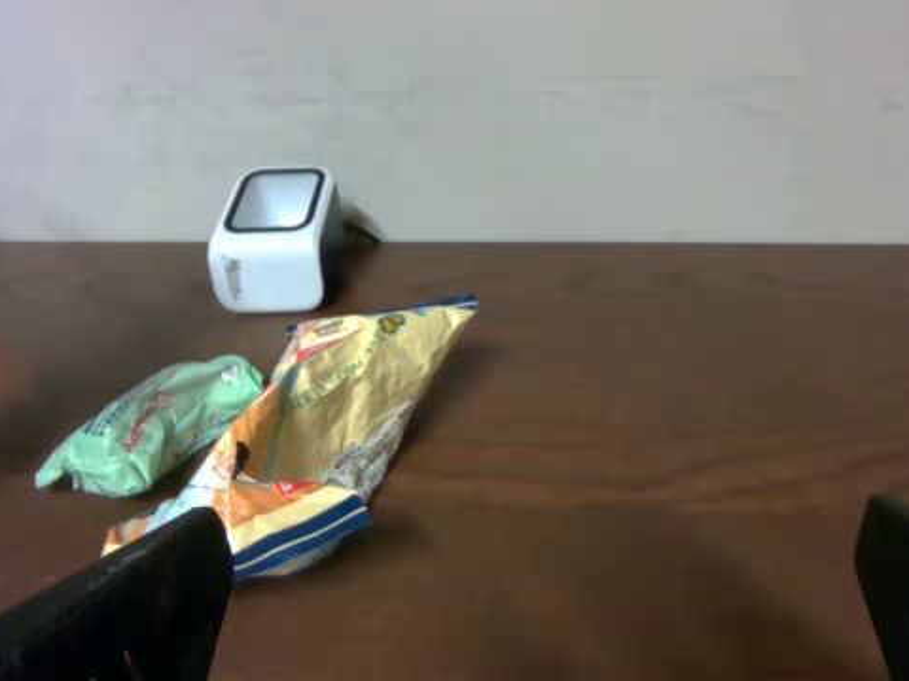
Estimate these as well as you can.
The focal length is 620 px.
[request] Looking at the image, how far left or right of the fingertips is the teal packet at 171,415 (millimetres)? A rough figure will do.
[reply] Centering the tool tip on the teal packet at 171,415 calls for a sideways translation of 203 mm left.
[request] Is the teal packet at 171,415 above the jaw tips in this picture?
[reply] Yes.
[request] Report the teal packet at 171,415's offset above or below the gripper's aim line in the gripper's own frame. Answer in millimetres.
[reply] The up/down offset of the teal packet at 171,415 from the tool axis, in the end effector's frame, is 108 mm down.
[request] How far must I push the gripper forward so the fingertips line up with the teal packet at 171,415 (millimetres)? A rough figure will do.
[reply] The along-axis distance from the fingertips to the teal packet at 171,415 works out to 217 mm.
